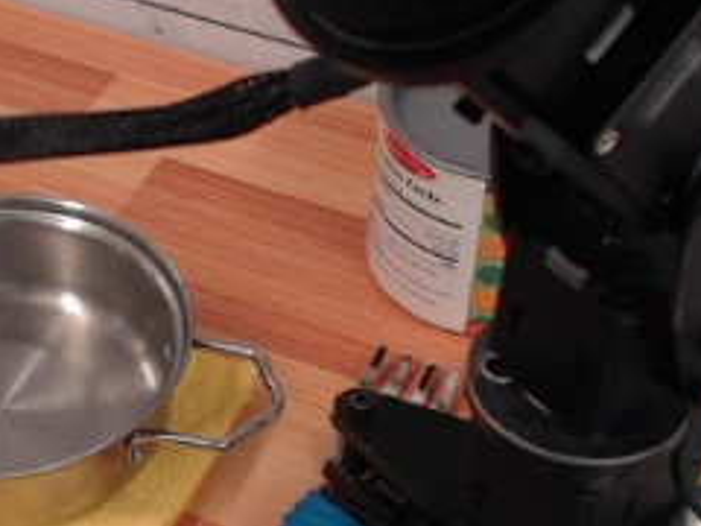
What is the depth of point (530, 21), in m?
0.20
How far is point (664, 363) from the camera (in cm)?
30.0
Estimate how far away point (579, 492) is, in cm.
31.8
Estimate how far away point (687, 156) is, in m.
0.25
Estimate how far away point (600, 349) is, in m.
0.29
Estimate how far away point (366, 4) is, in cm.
20.7
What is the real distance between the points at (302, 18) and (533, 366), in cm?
11.3
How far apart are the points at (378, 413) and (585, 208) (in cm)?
8.6
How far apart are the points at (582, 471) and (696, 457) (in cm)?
5.2
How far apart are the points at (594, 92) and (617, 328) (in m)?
0.06
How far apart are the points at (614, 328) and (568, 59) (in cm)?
7.0
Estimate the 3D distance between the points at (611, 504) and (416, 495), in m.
0.05
